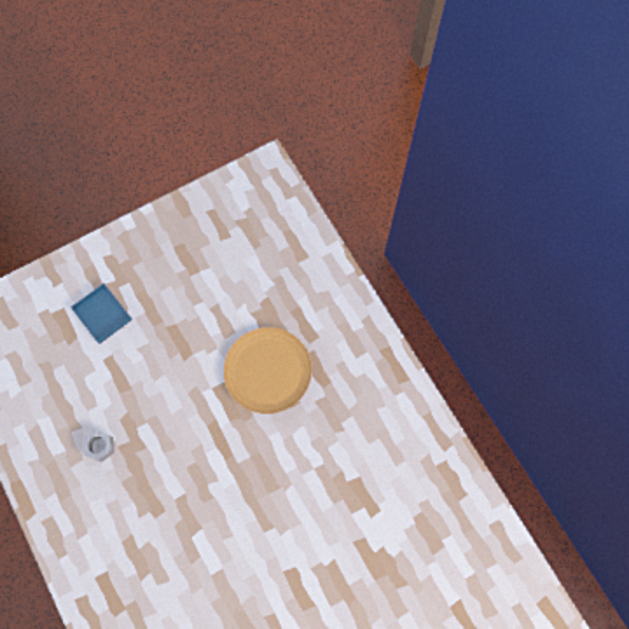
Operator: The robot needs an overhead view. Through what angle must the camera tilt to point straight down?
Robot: about 17 degrees
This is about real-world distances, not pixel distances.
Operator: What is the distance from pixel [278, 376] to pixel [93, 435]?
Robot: about 27.5 centimeters
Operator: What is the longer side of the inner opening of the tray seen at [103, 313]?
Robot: about 6.7 centimeters
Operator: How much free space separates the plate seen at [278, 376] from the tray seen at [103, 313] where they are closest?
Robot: about 15.5 centimeters
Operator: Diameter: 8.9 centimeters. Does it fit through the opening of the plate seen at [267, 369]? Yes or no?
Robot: yes
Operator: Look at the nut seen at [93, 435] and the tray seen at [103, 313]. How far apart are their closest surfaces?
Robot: about 13.0 centimeters
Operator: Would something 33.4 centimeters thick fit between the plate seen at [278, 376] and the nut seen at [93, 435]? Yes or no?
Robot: no
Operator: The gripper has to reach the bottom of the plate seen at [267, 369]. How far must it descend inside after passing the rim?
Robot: about 0.8 centimeters
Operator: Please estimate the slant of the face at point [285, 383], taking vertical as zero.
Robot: about 90 degrees
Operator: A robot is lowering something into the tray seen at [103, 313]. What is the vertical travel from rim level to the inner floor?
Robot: about 0.9 centimeters
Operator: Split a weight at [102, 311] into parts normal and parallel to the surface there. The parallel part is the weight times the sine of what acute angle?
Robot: about 0 degrees
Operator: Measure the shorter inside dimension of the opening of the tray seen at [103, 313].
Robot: about 5.7 centimeters
